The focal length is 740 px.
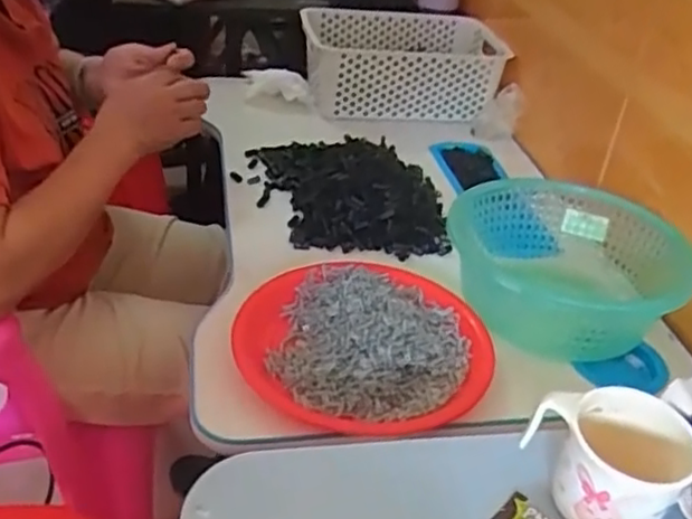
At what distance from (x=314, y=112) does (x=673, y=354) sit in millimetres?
660

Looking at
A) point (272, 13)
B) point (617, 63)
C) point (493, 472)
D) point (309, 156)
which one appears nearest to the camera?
point (493, 472)

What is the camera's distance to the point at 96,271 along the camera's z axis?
0.997 meters

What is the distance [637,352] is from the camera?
72.3 centimetres

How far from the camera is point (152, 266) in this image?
1.032 meters

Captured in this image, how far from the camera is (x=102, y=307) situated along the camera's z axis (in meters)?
0.964

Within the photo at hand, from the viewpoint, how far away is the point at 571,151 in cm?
102.9

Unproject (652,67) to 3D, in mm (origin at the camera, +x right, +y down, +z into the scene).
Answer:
(348, -218, 831)

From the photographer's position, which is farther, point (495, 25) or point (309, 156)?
point (495, 25)

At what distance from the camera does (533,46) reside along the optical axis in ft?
3.517

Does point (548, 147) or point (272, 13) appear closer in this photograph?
point (548, 147)

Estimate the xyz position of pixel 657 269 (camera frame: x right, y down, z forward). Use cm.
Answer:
(30.6, 0.9, 71.7)

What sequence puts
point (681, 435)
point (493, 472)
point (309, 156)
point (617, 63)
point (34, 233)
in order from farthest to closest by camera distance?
point (309, 156), point (617, 63), point (34, 233), point (493, 472), point (681, 435)

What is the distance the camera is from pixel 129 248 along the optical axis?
103.2cm

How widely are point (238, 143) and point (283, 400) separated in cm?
64.5

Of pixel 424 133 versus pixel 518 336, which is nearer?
pixel 518 336

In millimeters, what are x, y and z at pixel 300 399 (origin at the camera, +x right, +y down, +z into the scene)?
(-39, 120, 632)

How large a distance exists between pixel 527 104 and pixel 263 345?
1.971 ft

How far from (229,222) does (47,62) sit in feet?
1.116

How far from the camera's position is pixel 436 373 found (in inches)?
25.74

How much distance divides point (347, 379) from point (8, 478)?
51.4cm

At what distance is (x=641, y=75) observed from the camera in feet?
2.812

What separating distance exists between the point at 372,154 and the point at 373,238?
15.0 centimetres
